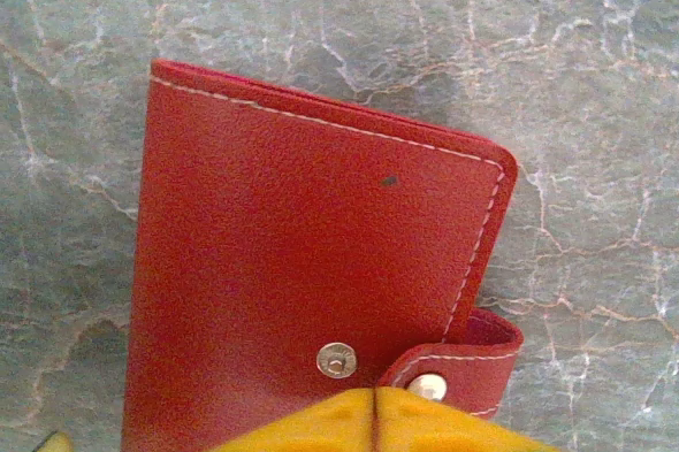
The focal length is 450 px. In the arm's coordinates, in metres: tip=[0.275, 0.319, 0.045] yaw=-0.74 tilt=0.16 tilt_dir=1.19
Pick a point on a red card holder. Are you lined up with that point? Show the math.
Red card holder: at (307, 221)
Where the gripper would land: (376, 386)
Offset right in the picture ≈ -0.014 m
Offset up in the picture ≈ 0.039 m
Picture right, in the arm's axes = (cos(yaw), sin(yaw)) = (cos(-0.74), sin(-0.74)) = (0.738, -0.674)
Picture up, in the arm's axes = (-sin(yaw), cos(yaw)) = (0.674, 0.738)
Move = offset right * picture right + offset up * picture up = -0.014 * (0.738, -0.674) + 0.039 * (0.674, 0.738) = (0.016, 0.038) m
New position = tip + move = (0.275, 0.319) + (0.016, 0.038) = (0.291, 0.357) m
Length of the move = sqrt(0.016^2 + 0.038^2) = 0.041 m
Lined up (within 0.02 m)? 0.041 >= 0.02, so no
